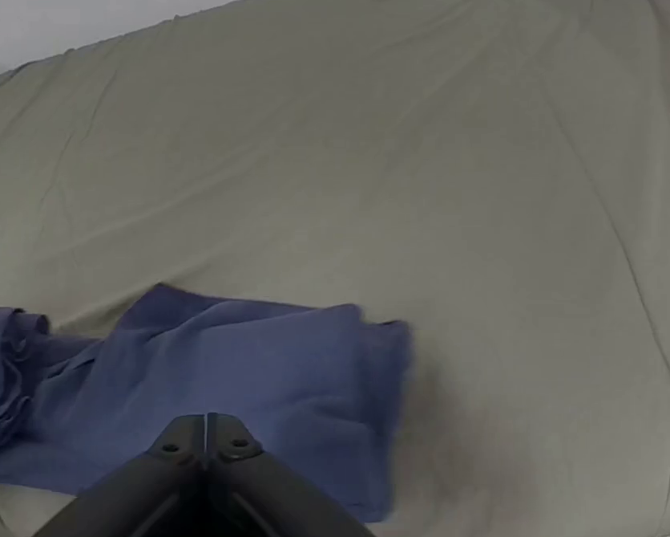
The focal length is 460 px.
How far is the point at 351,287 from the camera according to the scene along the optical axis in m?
0.340

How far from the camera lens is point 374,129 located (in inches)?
18.56

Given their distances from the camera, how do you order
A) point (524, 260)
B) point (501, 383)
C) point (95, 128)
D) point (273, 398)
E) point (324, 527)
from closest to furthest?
point (324, 527) < point (273, 398) < point (501, 383) < point (524, 260) < point (95, 128)

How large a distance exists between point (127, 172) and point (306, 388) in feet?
1.222

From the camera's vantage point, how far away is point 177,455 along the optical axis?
3.39 inches

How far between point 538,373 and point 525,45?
19.19 inches

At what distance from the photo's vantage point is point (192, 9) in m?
1.048

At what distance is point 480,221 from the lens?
1.216 feet

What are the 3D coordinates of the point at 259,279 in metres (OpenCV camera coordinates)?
(-0.059, 0.009, 0.354)

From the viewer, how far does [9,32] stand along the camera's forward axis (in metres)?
0.996

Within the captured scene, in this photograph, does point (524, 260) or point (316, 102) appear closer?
point (524, 260)

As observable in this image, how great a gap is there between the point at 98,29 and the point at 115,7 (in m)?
0.092

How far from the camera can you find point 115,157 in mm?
508

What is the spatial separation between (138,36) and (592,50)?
0.933 m

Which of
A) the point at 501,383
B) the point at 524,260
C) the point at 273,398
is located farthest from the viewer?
the point at 524,260

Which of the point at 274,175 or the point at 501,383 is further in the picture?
the point at 274,175

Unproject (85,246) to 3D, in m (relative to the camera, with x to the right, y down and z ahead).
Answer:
(-0.245, -0.020, 0.402)

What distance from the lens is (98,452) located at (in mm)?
239

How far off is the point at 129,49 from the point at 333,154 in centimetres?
67.4

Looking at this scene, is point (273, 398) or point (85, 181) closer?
point (273, 398)

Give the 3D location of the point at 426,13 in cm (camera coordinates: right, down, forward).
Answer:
(17.8, -41.8, 69.4)

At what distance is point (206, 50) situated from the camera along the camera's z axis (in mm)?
730

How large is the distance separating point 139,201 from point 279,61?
33.6cm
